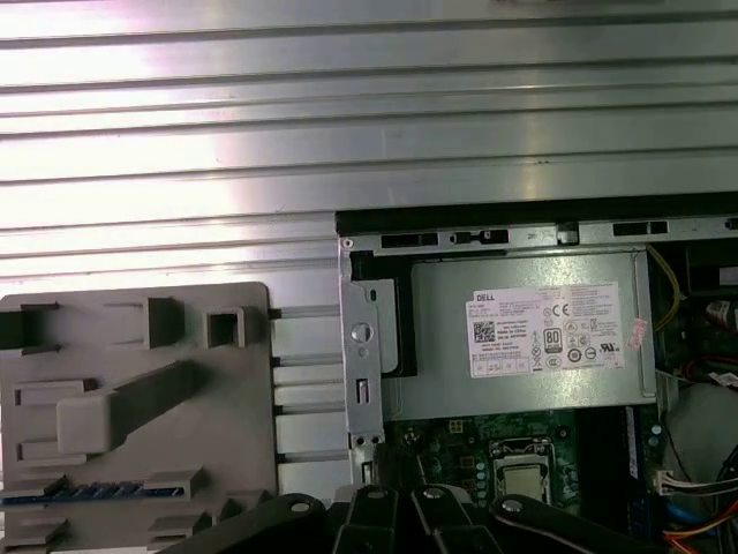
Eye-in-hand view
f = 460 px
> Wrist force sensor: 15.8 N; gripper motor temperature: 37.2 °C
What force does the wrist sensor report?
15.8 N
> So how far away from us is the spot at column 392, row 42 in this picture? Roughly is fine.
387 millimetres.
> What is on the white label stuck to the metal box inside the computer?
It has printed text, a square barcode and several certification symbols.
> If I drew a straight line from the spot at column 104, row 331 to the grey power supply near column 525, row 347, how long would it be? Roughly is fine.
325 millimetres.
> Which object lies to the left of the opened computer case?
A grey plastic fixture plate
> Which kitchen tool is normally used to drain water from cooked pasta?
A colander
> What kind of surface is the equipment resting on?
It rests on a shiny, silvery metal surface with long parallel grooves.
